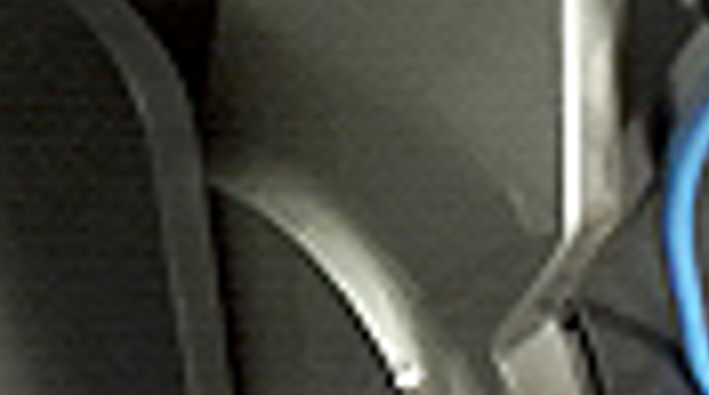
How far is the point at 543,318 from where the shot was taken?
11.8 centimetres

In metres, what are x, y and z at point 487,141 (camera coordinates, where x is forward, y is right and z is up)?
(0.107, 0.018, 0.008)

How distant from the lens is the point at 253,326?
14.3 cm

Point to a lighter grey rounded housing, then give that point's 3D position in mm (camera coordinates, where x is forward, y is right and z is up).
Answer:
(366, 366), at (124, 2, -29)

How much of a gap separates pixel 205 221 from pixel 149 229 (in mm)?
11

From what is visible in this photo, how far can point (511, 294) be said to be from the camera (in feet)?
0.364

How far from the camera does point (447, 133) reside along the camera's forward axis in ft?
0.363

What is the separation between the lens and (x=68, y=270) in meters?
0.137

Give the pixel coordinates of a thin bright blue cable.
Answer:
(680, 221)

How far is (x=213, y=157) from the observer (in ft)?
0.464

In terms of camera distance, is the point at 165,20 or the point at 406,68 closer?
the point at 406,68

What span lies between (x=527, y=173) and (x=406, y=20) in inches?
1.11

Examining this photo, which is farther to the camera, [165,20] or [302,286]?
[165,20]

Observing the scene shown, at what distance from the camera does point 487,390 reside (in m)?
0.117

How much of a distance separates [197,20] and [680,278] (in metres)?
0.142

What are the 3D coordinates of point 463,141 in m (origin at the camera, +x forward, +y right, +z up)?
(0.109, 0.015, 0.008)

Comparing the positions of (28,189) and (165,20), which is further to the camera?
(165,20)

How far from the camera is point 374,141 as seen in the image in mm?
118

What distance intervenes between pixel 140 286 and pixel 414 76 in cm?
6.4
